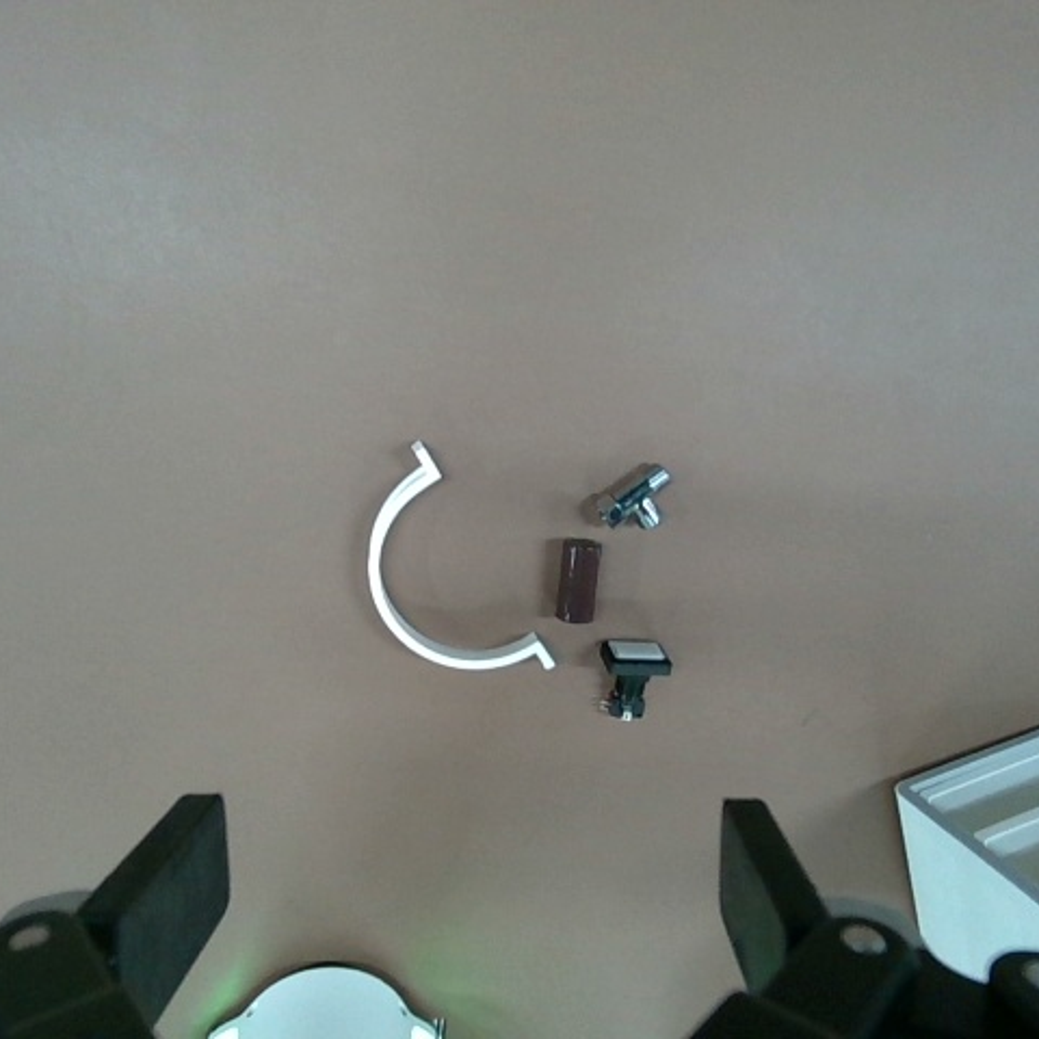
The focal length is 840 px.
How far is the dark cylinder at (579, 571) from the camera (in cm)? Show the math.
Actual size ≈ 6.3 cm
Opposite edges: (574, 622), (582, 541)
Apparent size = √((582 − 574)² + (622 − 541)²) = 81 px
Depth = focal length × actual size ÷ apparent size = 840 × 6.3 ÷ 81 = 65.3 cm
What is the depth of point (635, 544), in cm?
66.1
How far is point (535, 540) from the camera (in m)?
0.645
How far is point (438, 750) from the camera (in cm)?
66.9
